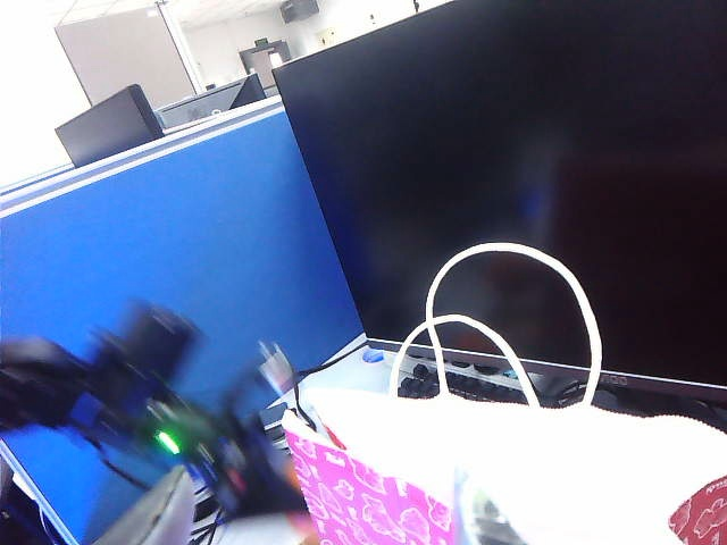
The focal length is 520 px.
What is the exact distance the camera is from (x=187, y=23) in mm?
4960

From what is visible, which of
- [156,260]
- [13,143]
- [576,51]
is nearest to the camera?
[576,51]

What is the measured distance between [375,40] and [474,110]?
0.366 ft

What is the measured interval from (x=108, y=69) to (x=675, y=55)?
3026 millimetres

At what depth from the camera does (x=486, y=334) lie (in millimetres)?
542

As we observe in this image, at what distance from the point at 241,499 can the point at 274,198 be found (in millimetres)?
545

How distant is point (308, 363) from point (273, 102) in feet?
1.484

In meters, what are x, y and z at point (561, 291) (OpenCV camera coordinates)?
(0.175, 0.019, 0.472)

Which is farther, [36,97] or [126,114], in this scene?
[36,97]

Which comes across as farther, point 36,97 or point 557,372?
point 36,97

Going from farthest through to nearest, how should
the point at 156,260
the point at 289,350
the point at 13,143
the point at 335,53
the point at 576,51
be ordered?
the point at 13,143
the point at 289,350
the point at 156,260
the point at 335,53
the point at 576,51

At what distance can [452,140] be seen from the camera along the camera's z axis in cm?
46.4

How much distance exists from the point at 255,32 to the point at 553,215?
565.5 centimetres

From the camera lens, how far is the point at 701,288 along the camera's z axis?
40.1cm

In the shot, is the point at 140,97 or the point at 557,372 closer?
the point at 557,372

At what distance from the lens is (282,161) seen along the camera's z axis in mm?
854

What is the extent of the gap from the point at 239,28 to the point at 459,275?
5528mm

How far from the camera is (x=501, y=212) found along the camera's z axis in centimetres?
47.0

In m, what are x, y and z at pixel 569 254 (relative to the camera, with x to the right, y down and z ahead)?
(0.174, -0.014, 0.450)

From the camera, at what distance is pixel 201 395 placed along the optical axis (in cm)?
79.4

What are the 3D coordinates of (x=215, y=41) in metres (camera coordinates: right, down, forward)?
(-1.532, -2.272, 5.141)

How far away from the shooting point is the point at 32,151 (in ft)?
8.204

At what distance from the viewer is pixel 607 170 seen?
400 mm
